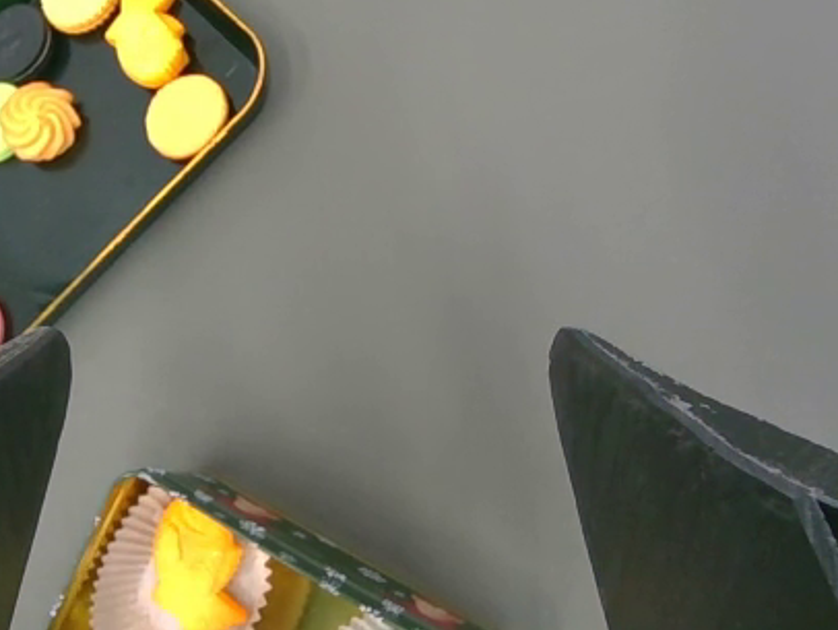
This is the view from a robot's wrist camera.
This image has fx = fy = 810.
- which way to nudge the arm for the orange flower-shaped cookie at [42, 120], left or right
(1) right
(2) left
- 2
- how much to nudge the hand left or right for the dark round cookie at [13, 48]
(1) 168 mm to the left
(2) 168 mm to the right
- 1
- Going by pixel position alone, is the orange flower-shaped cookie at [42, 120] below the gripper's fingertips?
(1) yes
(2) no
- 2
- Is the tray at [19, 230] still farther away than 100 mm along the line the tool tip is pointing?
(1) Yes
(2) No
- 1
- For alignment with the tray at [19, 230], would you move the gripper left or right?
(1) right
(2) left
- 2
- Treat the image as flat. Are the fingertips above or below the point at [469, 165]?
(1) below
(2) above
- 1
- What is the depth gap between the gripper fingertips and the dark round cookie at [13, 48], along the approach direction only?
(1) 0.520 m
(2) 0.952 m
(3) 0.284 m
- 3
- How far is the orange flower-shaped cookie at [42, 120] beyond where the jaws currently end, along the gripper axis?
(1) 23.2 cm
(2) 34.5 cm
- 1
